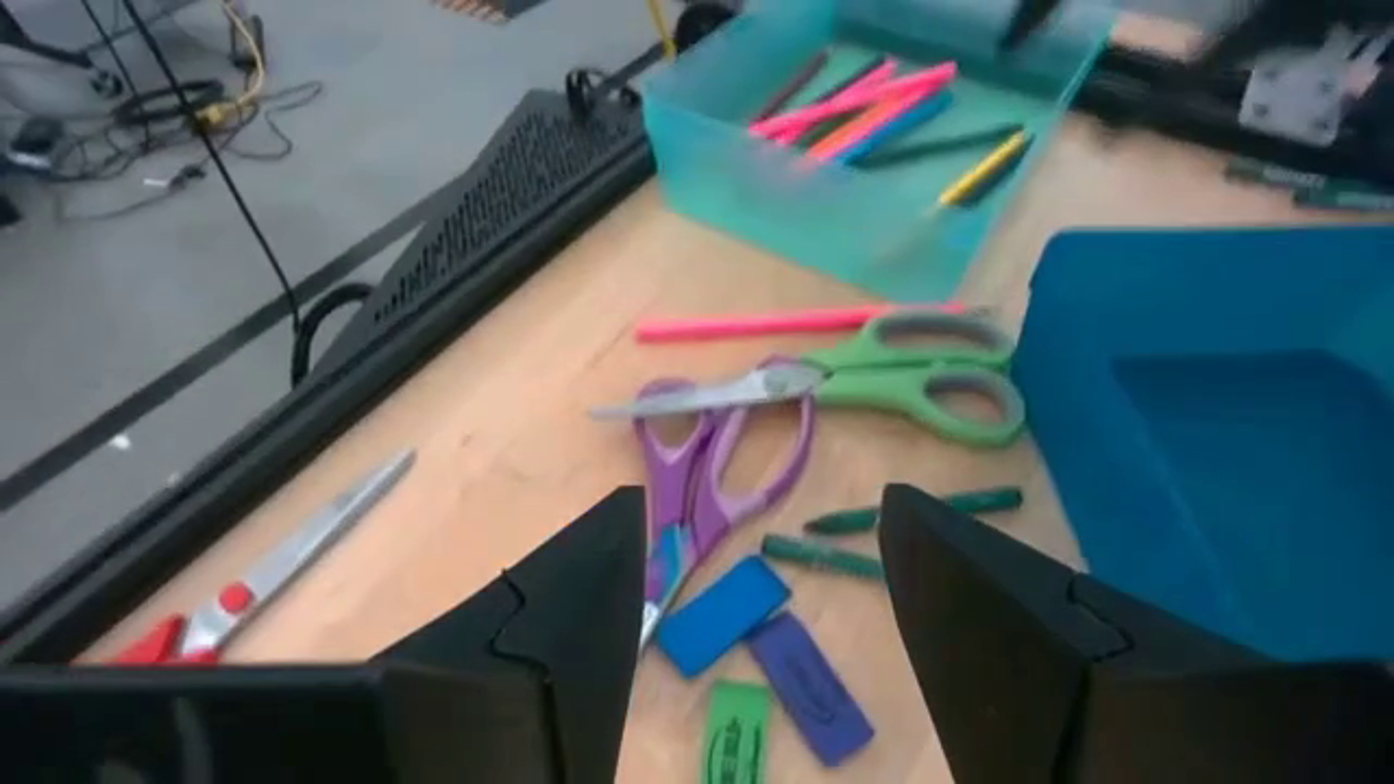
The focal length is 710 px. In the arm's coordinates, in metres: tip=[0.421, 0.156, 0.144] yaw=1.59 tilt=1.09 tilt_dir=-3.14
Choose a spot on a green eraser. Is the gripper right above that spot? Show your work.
Green eraser: at (732, 730)
Where the gripper would land: (723, 777)
Offset right in the picture ≈ 0.002 m
Offset up in the picture ≈ 0.011 m
Picture right, in the arm's axes = (cos(yaw), sin(yaw)) = (cos(1.59), sin(1.59)) = (-0.019, 1.000)
Picture up, in the arm's axes = (-sin(yaw), cos(yaw)) = (-1.000, -0.019)
Move = offset right * picture right + offset up * picture up = 0.002 * (-0.019, 1.000) + 0.011 * (-1.000, -0.019) = (-0.011, 0.002) m
Goal = tip + move = (0.421, 0.156) + (-0.011, 0.002) = (0.410, 0.158) m
Distance to move = sqrt((-0.011)^2 + 0.002^2) = 0.011 m
Lined up (within 0.02 m)? 0.011 < 0.02, so yes
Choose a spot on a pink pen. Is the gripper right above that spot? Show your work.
Pink pen: at (796, 327)
Where the gripper would land: (723, 777)
Offset right in the picture ≈ 0.037 m
Offset up in the picture ≈ 0.191 m
Picture right, in the arm's axes = (cos(yaw), sin(yaw)) = (cos(1.59), sin(1.59)) = (-0.019, 1.000)
Picture up, in the arm's axes = (-sin(yaw), cos(yaw)) = (-1.000, -0.019)
Move = offset right * picture right + offset up * picture up = 0.037 * (-0.019, 1.000) + 0.191 * (-1.000, -0.019) = (-0.192, 0.033) m
Goal = tip + move = (0.421, 0.156) + (-0.192, 0.033) = (0.229, 0.189) m
Distance to move = sqrt((-0.192)^2 + 0.033^2) = 0.195 m
Lined up (within 0.02 m)? 0.195 >= 0.02, so no
